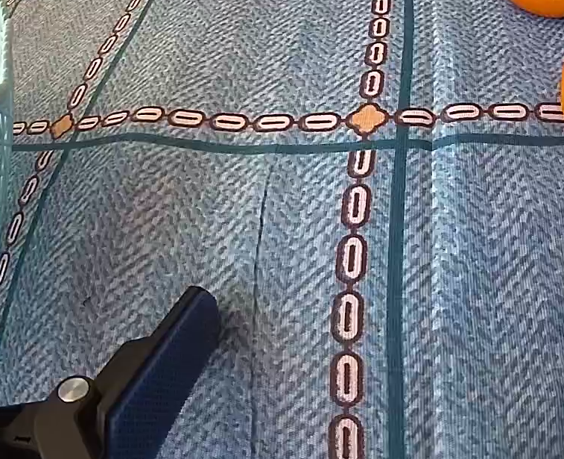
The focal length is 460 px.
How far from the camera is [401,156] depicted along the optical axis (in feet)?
0.439

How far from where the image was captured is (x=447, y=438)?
9.5 cm

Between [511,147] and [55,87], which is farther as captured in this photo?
[55,87]

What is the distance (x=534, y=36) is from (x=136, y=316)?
0.173 metres

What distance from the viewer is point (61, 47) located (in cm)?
20.9

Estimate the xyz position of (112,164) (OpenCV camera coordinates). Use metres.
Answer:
(-0.061, -0.021, 0.156)

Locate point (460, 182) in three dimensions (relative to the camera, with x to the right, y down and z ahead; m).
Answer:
(0.051, -0.013, 0.124)

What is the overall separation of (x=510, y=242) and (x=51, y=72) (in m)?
0.214

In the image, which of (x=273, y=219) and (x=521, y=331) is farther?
(x=273, y=219)

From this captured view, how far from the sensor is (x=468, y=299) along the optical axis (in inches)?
4.28

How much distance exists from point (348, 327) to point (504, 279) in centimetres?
4.2

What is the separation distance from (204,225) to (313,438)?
6.9 centimetres

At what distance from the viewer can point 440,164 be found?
0.422ft

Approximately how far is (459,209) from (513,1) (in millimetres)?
102

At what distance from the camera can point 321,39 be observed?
0.168 meters

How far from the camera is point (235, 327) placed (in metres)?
0.122

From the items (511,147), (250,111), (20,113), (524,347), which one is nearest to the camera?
(524,347)

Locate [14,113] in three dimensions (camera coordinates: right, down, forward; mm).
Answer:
(-133, -48, 191)

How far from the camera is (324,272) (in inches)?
4.84

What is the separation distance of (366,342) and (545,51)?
125 mm

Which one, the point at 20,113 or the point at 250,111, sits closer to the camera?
the point at 250,111

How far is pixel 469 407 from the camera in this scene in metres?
0.097

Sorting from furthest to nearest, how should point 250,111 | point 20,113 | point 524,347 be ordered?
point 20,113
point 250,111
point 524,347
